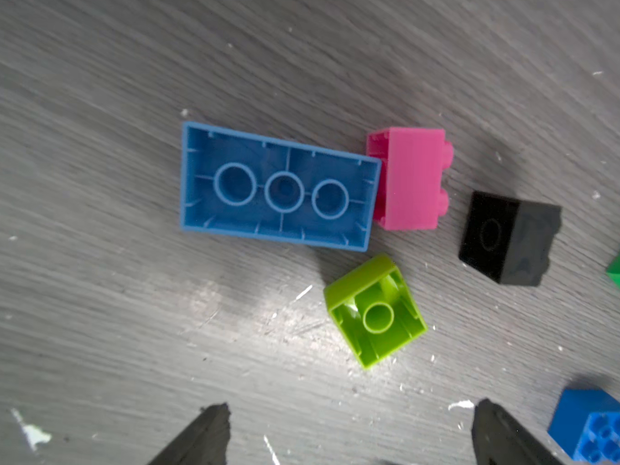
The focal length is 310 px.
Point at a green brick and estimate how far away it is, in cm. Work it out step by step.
Location: (372, 306)
Edge pixels: (351, 272), (398, 348)
Apparent size = √((398 - 351)² + (348 - 272)²) = 89 px
Physical size ≈ 3.6 cm
Depth = focal length · physical size / apparent size = 310 · 3.6 / 89 = 12.5 cm
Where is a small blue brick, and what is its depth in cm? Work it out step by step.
Location: (591, 426)
Edge pixels: (577, 460), (606, 393)
Apparent size = √((606 - 577)² + (460 - 393)²) = 73 px
Physical size ≈ 4.1 cm
Depth = focal length · physical size / apparent size = 310 · 4.1 / 73 = 17.4 cm
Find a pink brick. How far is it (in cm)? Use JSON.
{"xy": [414, 152], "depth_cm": 9.9}
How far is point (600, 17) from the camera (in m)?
0.131
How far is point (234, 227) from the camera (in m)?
0.105
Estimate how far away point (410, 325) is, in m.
0.131
